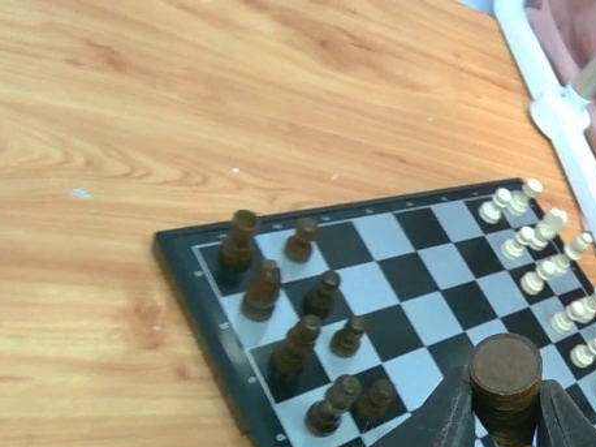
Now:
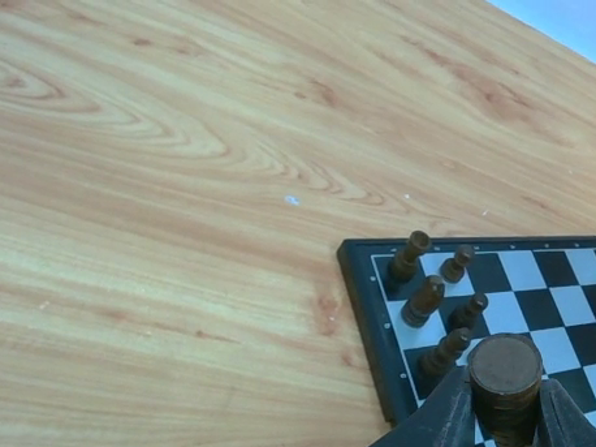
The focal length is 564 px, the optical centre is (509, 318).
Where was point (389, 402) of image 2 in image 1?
[241, 412]
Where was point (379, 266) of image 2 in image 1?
[206, 257]
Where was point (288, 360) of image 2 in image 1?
[103, 387]
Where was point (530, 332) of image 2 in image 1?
[400, 304]
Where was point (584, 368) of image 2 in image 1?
[468, 331]
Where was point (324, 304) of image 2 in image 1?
[143, 312]
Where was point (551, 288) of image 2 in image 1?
[419, 251]
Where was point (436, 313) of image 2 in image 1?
[283, 301]
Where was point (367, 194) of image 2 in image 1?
[183, 174]
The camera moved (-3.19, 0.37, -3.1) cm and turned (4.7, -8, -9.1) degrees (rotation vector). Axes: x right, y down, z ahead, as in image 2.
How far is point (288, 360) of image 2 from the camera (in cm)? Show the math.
In image 1: (103, 387)
Lens distortion: too large to triangulate
Depth: about 30.3 cm
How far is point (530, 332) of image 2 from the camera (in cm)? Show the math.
In image 1: (400, 304)
Lens distortion: small
With the camera's turn undone = (400, 304) rotated by (-4.7, 8, 9.1) degrees = (480, 339)
Parallax in x = 480 - 530 = -50 px
Pixels from centre = 480 - 509 = -29 px
Depth = (focal length * move right - pixels from centre * move ahead) / parallax = (564 * (-3.19) - (-29) * (-3.1)) / (-50) = (-1799.16 - 89.9) / (-50) = -1889.06 / (-50) = 37.8 cm
